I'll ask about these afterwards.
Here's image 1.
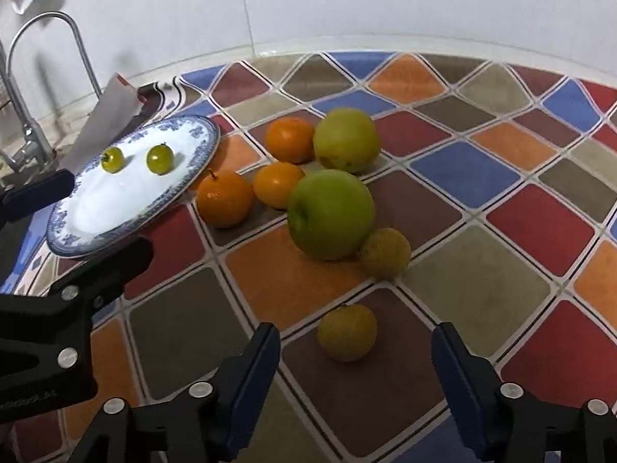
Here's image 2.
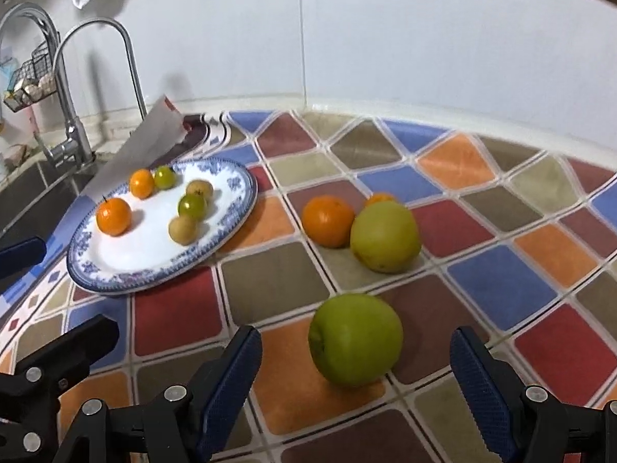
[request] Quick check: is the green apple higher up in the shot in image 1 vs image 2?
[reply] yes
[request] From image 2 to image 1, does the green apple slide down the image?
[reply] no
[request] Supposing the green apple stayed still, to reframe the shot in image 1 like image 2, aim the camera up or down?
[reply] up
